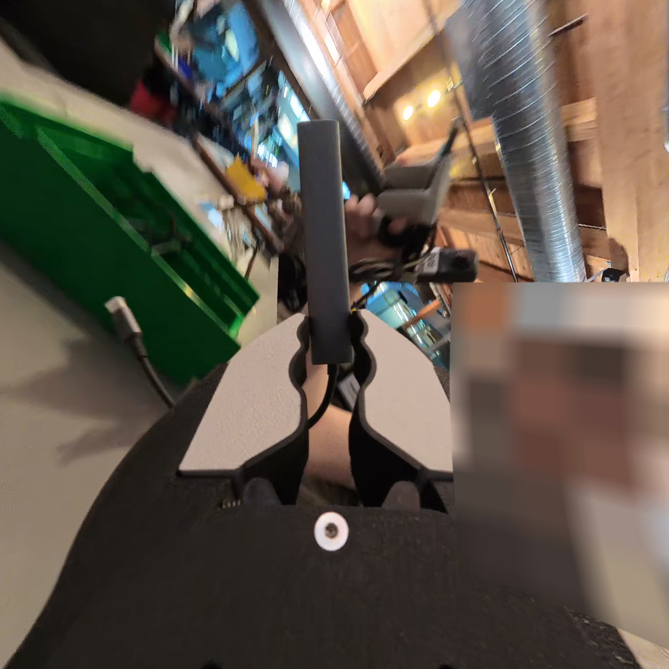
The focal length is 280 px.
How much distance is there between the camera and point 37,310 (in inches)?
10.02

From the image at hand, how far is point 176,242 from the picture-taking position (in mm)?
449

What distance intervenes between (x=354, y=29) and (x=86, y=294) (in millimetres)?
6724

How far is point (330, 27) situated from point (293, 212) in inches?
187.13

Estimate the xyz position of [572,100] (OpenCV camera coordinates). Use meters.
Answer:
(2.104, -2.064, 2.479)

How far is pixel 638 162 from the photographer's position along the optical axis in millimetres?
1839

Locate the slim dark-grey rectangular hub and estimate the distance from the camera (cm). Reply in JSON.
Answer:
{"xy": [323, 235], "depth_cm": 13.8}

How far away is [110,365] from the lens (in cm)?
28.6

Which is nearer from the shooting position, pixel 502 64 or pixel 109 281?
pixel 109 281

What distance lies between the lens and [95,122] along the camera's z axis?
682 mm

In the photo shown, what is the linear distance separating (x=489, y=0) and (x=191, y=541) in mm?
2807

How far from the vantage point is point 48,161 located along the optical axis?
23.6 centimetres

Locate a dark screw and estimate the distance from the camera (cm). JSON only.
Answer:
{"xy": [331, 531], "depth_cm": 5.2}

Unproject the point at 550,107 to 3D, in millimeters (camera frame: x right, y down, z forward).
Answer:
(1488, -1565, 1935)

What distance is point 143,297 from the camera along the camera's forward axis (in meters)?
0.294

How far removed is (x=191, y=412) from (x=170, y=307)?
0.266 meters

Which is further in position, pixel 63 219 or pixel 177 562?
pixel 63 219

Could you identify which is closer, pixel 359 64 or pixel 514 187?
pixel 514 187

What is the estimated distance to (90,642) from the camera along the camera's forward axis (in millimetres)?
38
